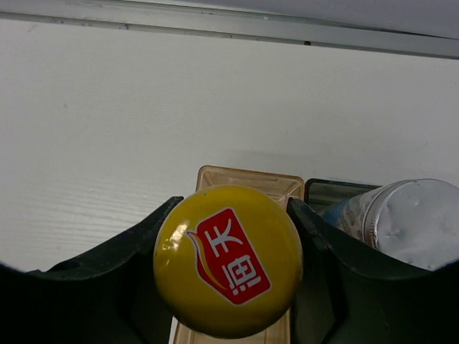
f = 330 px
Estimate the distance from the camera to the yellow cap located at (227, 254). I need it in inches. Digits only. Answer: 2.9
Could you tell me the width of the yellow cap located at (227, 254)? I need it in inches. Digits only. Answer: 1.4
